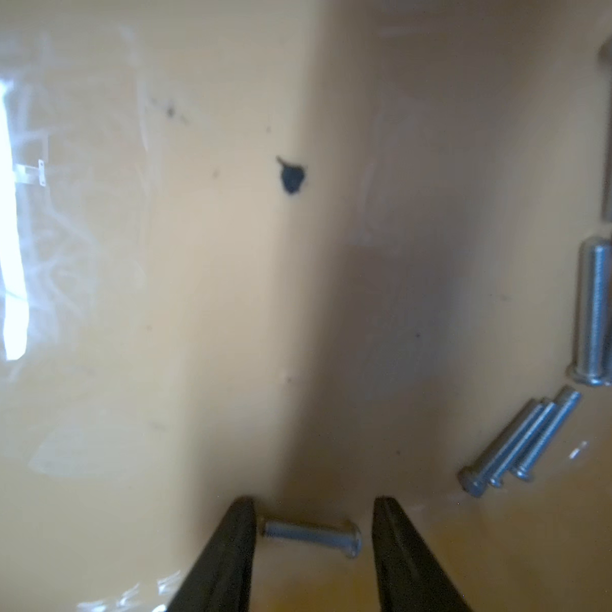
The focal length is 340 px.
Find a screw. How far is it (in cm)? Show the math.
Pixel: (566, 400)
Endpoints: (519, 477), (575, 389)
Size in the image = √((575 - 519)² + (477 - 389)²) = 104 px
Actual size ≈ 3.2 cm
Distance from the camera = focal length × actual size / size in the image = 340 × 3.2 / 104 = 10.5 cm
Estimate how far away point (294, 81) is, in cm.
6.2
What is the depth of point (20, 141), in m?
0.06
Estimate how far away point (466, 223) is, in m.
0.08
